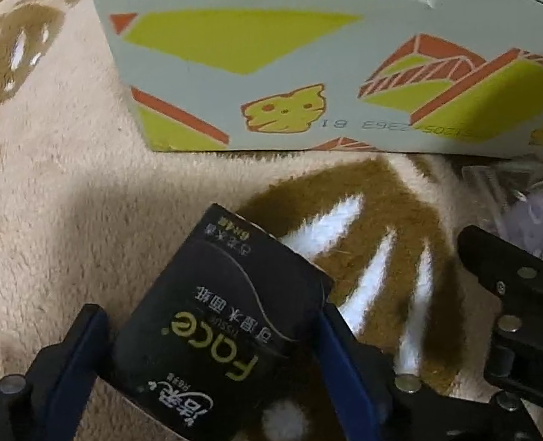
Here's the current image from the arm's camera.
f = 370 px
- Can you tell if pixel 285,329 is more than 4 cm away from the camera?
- yes
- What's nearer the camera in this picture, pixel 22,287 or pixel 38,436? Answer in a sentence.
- Pretty sure it's pixel 38,436.
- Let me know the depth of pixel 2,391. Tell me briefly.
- Roughly 6.0 cm from the viewpoint.
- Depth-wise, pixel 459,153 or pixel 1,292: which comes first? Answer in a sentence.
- Pixel 1,292 is the nearer one.
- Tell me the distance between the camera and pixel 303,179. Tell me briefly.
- About 14.2 cm from the camera.
